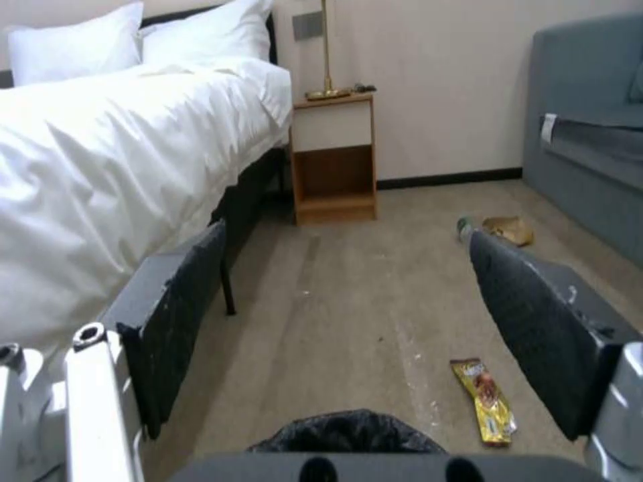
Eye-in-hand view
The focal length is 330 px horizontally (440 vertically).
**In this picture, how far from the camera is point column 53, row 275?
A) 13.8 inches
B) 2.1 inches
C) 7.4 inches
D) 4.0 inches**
A

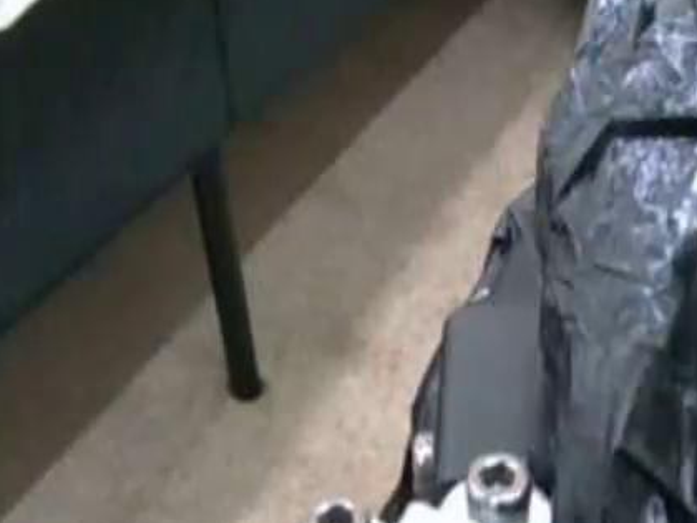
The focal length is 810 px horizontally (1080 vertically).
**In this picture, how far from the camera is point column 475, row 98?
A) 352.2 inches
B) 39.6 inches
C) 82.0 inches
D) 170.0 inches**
B

